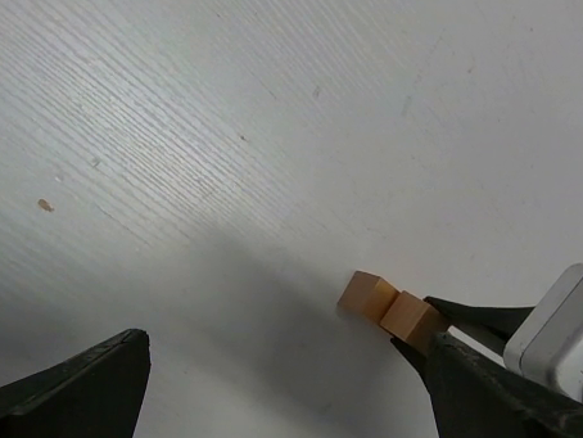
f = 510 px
Q: What's the grasp width for the tan cube at <369, 294>?
A: 2.9 cm
Q: Give me the depth of the tan cube at <369, 294>.
A: 29.5 cm
